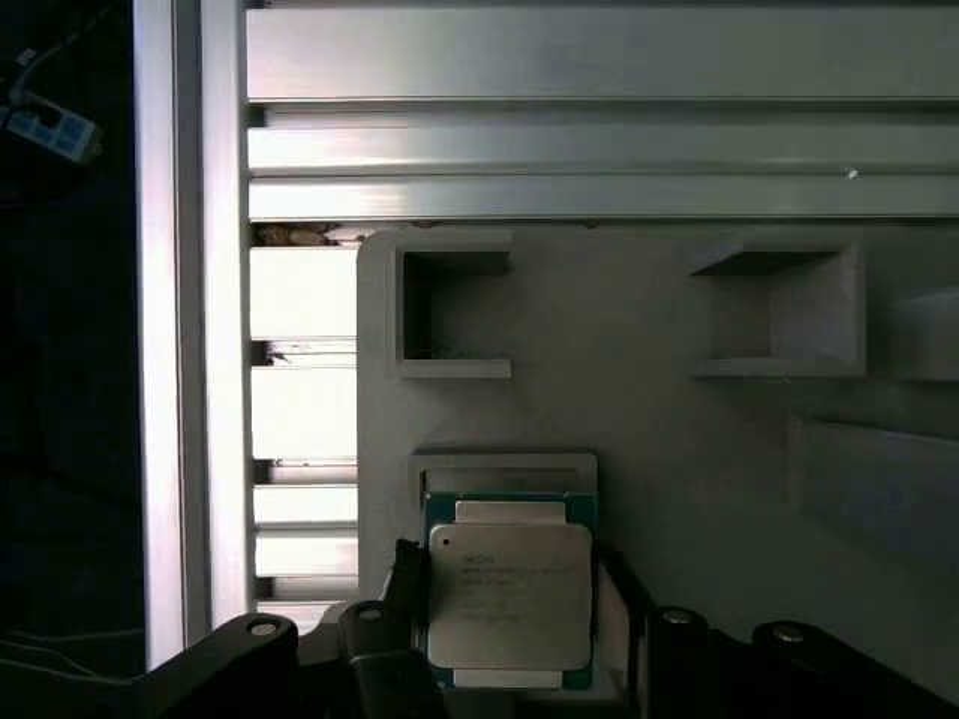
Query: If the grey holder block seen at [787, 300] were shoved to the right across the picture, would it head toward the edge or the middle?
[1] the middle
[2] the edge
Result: [2] the edge
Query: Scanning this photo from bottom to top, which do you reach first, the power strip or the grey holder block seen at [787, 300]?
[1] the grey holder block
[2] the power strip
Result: [1] the grey holder block
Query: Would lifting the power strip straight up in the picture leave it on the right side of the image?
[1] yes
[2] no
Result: [2] no
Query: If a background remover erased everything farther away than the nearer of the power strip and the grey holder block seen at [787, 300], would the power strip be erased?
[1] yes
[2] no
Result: [1] yes
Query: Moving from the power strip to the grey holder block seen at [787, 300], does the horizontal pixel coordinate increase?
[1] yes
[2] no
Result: [1] yes
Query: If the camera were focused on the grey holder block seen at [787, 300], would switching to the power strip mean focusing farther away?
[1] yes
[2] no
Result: [1] yes
